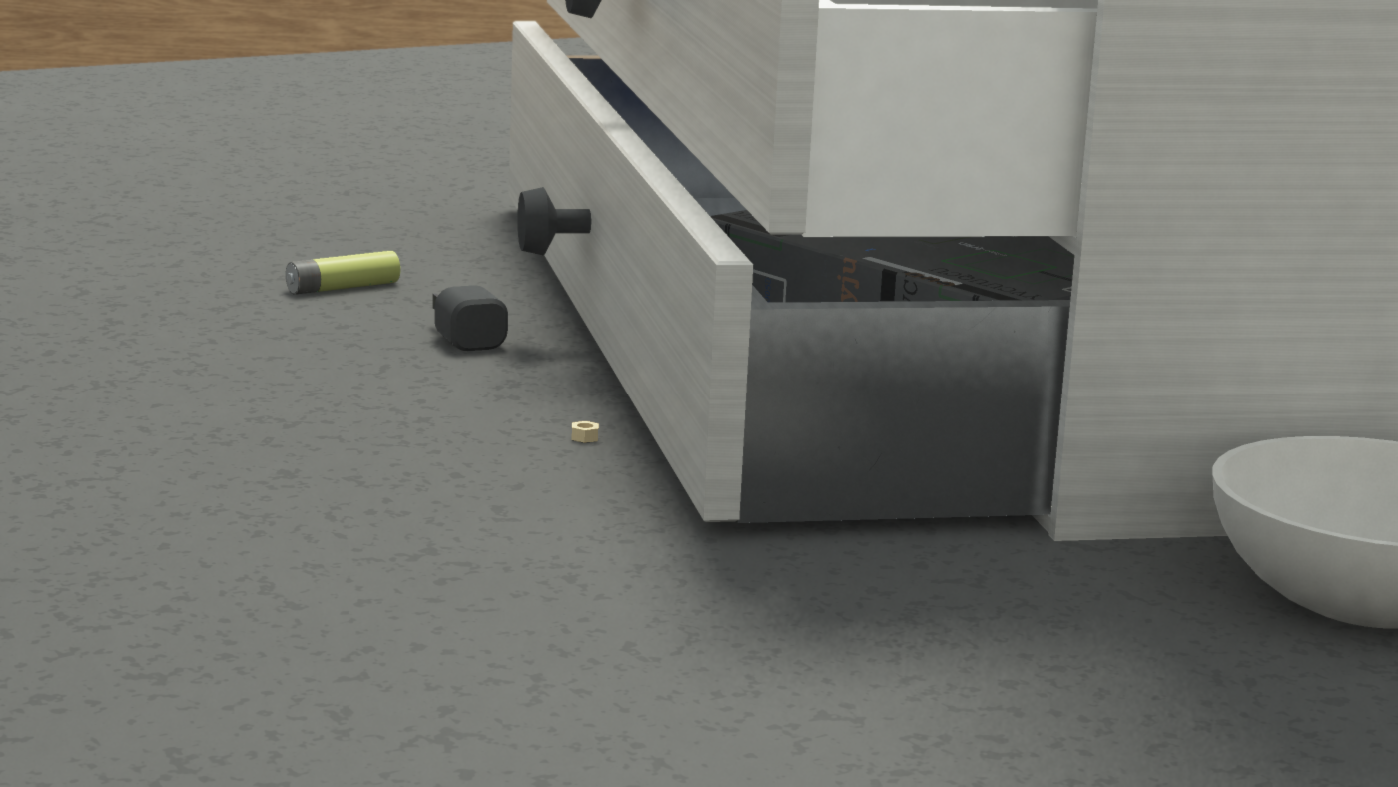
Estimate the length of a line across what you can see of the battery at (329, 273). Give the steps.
True span ≈ 5.2 cm
Opposite edges: (285, 278), (399, 266)
Span in the image = √((399 − 285)² + (278 − 266)²) = 115 px
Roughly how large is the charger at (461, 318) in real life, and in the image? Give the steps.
True span ≈ 3.0 cm
Opposite edges: (434, 320), (507, 315)
Span in the image = √((507 − 434)² + (320 − 315)²) = 73 px
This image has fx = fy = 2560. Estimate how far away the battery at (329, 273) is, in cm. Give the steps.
Distance = focal length × true span ÷ span in the image = 2560 × 5.2 ÷ 115 = 115.8 cm
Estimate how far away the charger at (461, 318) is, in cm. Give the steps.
Distance = focal length × true span ÷ span in the image = 2560 × 3.0 ÷ 73 = 105.2 cm
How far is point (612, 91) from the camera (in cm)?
127.1
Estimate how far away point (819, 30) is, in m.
0.802
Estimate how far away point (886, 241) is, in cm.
94.0
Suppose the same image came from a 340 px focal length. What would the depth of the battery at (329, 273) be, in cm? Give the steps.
Distance = focal length × true span ÷ span in the image = 340 × 5.2 ÷ 115 = 15.4 cm
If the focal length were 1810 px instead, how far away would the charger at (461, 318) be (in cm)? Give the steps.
Distance = focal length × true span ÷ span in the image = 1810 × 3.0 ÷ 73 = 74.4 cm
